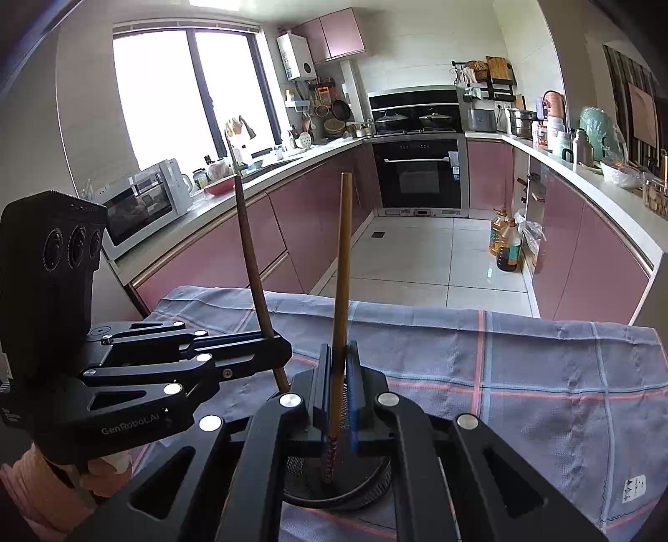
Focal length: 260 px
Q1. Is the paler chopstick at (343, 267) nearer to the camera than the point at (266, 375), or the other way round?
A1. The paler chopstick at (343, 267).

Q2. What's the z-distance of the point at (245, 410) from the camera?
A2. About 25.4 centimeters.

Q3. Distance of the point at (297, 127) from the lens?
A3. About 200.1 centimeters.

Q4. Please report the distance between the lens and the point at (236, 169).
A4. About 146.5 centimeters.

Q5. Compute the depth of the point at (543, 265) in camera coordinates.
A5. About 94.3 centimeters.

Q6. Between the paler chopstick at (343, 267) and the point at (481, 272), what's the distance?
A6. About 162.7 centimeters.

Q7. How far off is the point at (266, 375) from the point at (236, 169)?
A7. About 157.5 centimeters.

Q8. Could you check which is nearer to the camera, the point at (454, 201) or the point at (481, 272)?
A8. The point at (481, 272).

